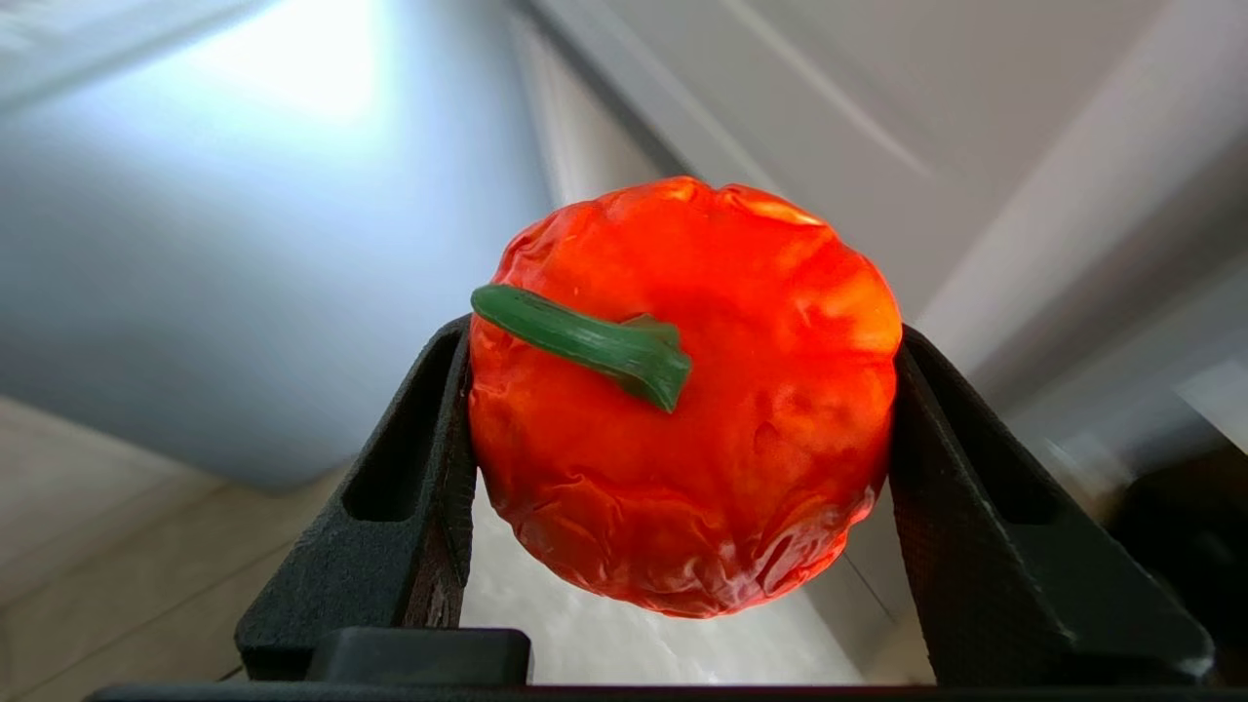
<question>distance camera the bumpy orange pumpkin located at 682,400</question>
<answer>roughly 8.6 cm</answer>
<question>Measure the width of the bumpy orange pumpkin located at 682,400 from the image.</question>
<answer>roughly 6.2 cm</answer>
